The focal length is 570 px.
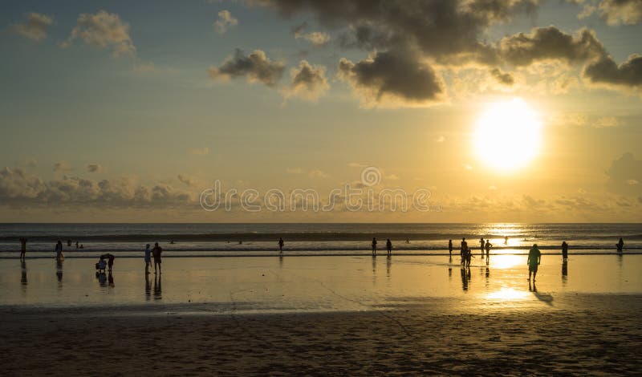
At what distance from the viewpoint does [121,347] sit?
14273mm

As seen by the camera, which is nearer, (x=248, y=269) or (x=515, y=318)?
(x=515, y=318)

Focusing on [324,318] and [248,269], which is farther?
[248,269]

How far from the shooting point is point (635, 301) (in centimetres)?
2245

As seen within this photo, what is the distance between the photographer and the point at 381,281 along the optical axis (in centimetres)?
3012

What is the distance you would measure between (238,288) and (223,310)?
708 centimetres

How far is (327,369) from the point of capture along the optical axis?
12203 mm

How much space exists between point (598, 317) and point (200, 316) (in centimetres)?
1300

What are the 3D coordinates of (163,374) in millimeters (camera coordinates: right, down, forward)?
(-3261, 3842, 11820)

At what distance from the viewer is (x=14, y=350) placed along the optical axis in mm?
13859

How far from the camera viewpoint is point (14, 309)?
20.3 metres

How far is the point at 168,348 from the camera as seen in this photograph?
46.5 feet

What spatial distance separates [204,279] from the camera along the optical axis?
31.5 metres

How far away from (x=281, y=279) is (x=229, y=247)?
156 feet

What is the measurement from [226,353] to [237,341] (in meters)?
1.43

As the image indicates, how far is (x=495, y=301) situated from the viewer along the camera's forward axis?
22484 millimetres

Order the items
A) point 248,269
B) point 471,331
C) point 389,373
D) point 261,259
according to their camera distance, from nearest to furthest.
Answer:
point 389,373, point 471,331, point 248,269, point 261,259

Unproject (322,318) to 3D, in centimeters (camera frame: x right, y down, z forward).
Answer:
(4, 423, 1867)

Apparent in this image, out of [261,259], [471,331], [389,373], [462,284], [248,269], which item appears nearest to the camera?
[389,373]

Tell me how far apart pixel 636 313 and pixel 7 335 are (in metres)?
19.7

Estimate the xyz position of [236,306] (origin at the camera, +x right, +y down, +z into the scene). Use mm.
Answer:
(-3145, 4397, 21234)

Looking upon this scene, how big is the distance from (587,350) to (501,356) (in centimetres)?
237
